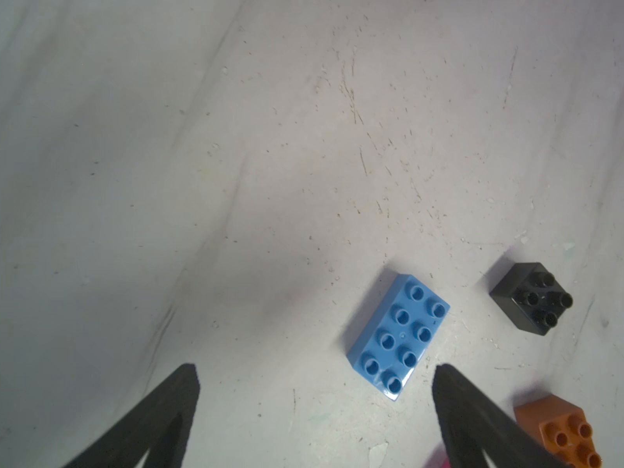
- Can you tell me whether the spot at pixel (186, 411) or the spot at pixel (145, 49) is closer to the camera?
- The spot at pixel (186, 411).
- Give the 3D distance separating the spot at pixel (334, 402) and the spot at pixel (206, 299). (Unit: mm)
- 103 mm.
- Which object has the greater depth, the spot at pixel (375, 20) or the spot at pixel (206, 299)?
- The spot at pixel (375, 20).
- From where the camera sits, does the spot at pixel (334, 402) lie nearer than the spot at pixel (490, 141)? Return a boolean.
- True
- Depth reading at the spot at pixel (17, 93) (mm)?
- 179 mm.
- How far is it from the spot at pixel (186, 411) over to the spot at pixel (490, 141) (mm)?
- 240 mm.
